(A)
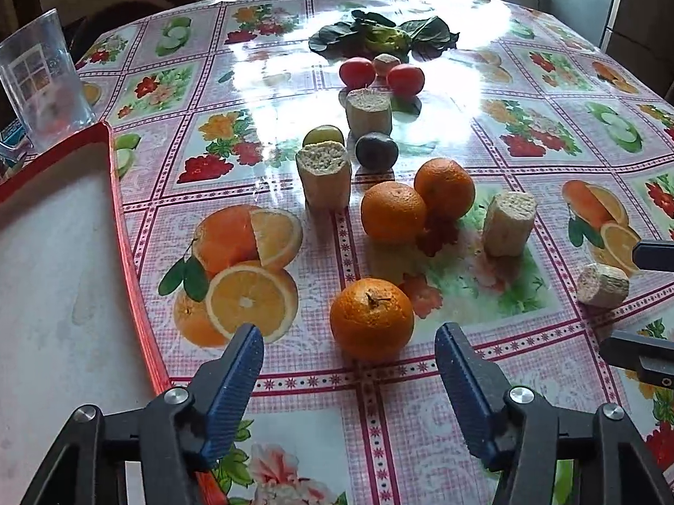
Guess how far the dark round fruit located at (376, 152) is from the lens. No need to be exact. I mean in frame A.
8 inches
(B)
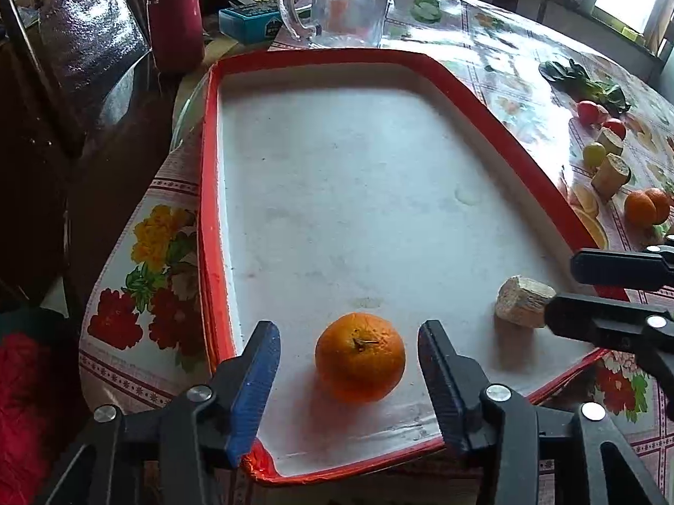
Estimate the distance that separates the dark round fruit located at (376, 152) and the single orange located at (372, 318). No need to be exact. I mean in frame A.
5 inches
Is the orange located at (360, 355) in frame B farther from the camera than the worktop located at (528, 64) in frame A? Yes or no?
No
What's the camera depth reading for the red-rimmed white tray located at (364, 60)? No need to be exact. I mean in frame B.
11 inches
